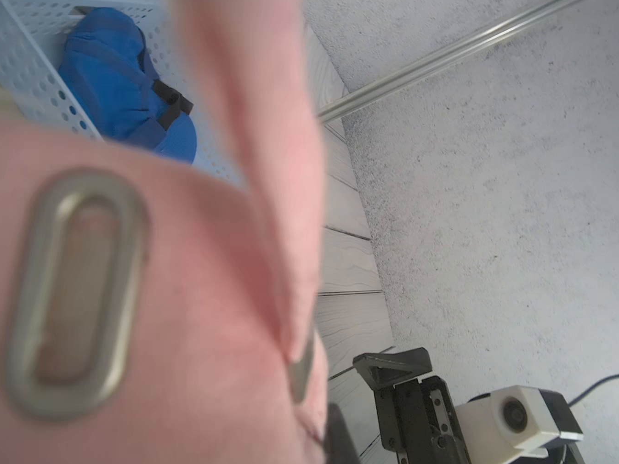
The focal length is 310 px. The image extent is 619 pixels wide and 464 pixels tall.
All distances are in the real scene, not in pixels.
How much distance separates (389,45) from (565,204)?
47.8 centimetres

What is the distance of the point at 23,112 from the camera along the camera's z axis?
0.995 ft

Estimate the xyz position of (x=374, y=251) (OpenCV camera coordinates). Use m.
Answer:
(0.166, 0.050, 0.800)

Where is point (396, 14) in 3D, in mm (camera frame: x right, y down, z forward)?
(170, -398, 615)

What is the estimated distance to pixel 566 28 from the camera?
66.5cm

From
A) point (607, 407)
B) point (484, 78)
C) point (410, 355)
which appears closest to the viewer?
point (410, 355)

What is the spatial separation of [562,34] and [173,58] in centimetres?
77.3

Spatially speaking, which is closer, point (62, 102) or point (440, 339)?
point (62, 102)

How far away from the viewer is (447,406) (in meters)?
0.270

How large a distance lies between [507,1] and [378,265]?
1.936ft

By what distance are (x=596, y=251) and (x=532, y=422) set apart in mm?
585

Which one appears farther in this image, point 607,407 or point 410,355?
point 607,407

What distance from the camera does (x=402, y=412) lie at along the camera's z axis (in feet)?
0.935

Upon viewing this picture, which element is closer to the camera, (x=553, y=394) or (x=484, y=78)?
(x=553, y=394)

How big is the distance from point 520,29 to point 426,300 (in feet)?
1.920

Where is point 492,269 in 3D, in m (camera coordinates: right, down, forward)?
(0.398, 0.077, 0.689)

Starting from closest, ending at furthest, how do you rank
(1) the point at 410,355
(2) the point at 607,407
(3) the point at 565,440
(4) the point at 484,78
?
(3) the point at 565,440 → (1) the point at 410,355 → (2) the point at 607,407 → (4) the point at 484,78

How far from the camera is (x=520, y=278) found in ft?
2.191

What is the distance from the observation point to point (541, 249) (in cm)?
65.6

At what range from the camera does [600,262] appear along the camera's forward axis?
616 mm

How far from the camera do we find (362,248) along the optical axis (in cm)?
81.0

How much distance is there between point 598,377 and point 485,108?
55.4cm

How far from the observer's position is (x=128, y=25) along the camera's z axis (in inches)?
15.29
